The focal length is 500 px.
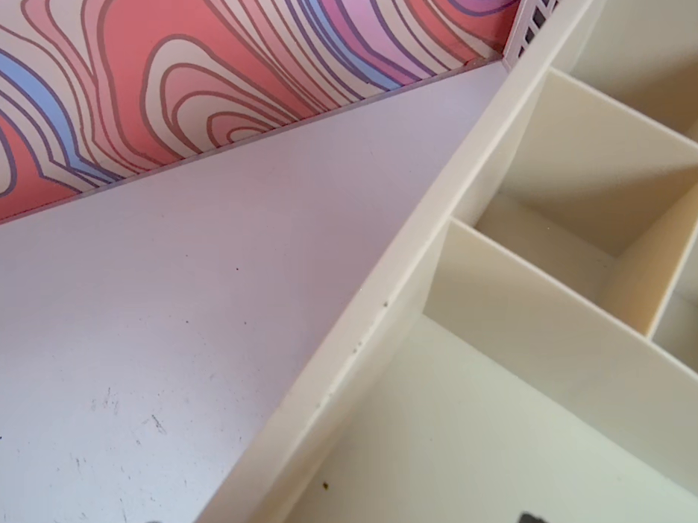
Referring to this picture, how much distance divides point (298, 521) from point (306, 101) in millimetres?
421

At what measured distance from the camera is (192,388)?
377mm

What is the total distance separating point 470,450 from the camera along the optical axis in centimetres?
14.4

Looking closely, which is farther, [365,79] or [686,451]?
[365,79]

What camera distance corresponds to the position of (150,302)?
405mm

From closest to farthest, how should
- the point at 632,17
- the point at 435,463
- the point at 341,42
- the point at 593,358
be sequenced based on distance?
the point at 593,358 → the point at 435,463 → the point at 632,17 → the point at 341,42

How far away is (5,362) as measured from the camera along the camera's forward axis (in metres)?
0.383

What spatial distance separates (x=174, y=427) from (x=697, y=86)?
35.6 cm

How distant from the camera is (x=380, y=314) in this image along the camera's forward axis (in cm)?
10.2

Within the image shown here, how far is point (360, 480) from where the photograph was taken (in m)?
0.140

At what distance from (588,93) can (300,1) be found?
1.104 feet

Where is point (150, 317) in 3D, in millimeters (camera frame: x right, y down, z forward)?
(-161, 43, 400)

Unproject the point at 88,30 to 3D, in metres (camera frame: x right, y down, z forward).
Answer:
(-0.190, -0.156, 0.362)

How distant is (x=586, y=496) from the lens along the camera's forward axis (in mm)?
140

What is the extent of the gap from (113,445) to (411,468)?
296 millimetres

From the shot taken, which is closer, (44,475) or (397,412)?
(397,412)

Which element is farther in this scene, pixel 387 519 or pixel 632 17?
pixel 632 17

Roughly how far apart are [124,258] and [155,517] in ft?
0.642

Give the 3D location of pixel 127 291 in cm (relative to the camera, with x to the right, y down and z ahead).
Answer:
(-18.3, 2.4, 40.9)

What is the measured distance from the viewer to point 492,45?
534mm

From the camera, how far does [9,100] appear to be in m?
0.375

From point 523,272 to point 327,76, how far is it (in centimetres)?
41.0

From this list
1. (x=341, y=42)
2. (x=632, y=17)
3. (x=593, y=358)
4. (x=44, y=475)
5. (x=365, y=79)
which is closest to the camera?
(x=593, y=358)
